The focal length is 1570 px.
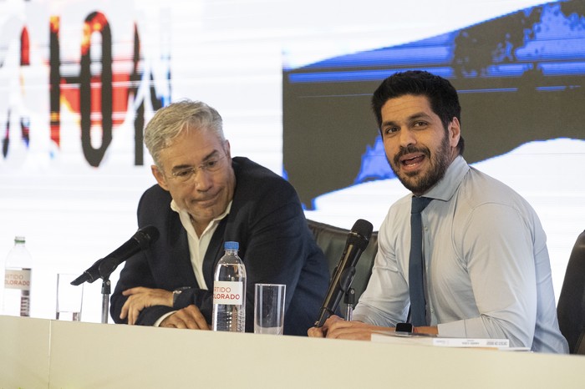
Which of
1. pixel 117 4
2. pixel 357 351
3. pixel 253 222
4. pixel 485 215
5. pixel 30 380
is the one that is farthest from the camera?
pixel 117 4

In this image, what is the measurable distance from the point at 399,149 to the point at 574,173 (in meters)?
1.96

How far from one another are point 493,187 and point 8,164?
185 inches

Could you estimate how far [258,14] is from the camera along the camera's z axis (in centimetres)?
792

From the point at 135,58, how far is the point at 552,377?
6.29 m

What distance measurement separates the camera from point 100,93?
8508 mm

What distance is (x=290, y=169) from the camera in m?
7.71

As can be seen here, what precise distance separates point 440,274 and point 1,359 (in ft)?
5.12

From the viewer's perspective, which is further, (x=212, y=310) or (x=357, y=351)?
(x=212, y=310)

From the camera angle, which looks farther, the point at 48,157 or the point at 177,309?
the point at 48,157

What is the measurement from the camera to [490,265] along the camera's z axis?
4.34m

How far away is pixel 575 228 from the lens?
22.4ft

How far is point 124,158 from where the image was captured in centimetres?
843

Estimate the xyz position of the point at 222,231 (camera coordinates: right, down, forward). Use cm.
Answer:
(-25, 13, 555)

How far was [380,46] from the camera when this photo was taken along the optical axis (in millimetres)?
7449

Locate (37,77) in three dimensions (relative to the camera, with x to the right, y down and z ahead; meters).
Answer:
(-1.43, -0.66, 8.79)

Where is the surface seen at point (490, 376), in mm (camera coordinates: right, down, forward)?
(301, 278, 2393)

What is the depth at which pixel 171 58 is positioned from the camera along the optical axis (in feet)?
27.1

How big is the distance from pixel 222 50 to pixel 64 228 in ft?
4.57

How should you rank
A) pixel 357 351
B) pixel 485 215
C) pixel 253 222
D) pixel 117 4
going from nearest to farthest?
1. pixel 357 351
2. pixel 485 215
3. pixel 253 222
4. pixel 117 4

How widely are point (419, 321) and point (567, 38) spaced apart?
241cm

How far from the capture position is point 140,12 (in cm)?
837

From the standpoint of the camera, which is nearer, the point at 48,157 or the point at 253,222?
the point at 253,222
